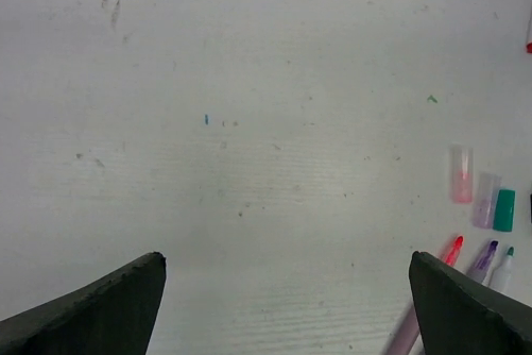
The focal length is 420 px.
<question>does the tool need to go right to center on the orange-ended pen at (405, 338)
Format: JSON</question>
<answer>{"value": true}</answer>
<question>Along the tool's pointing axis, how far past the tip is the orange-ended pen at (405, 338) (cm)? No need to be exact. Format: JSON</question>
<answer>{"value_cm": 3}</answer>
